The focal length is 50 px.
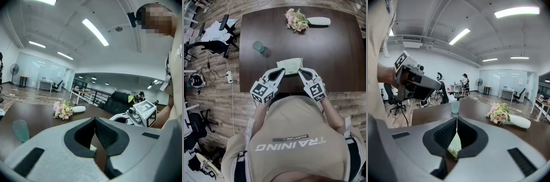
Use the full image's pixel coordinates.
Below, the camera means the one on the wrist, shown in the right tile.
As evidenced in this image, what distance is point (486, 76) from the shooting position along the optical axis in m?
4.89

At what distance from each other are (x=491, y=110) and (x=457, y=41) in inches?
167.91

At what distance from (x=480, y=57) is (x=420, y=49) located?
505.6 cm

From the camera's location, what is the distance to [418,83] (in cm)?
11.9

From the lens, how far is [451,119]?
0.312 feet

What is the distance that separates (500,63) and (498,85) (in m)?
1.97

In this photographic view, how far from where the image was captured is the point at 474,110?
52.7 centimetres

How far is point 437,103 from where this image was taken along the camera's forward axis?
2.31 m

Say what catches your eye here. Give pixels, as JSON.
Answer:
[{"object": "pack", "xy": [454, 145]}]

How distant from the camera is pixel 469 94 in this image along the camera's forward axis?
4.41 meters

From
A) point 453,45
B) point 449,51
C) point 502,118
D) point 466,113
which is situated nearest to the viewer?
point 502,118

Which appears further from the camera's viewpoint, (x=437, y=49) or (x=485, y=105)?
(x=437, y=49)

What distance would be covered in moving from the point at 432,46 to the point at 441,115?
134.78 inches

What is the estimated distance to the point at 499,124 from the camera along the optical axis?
30.8cm

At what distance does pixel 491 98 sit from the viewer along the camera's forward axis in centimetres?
359.7

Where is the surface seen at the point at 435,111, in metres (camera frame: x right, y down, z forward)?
(-0.223, 0.194, 0.464)

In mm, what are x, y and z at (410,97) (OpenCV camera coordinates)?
(-164, 22, 144)

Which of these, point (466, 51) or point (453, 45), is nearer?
point (453, 45)
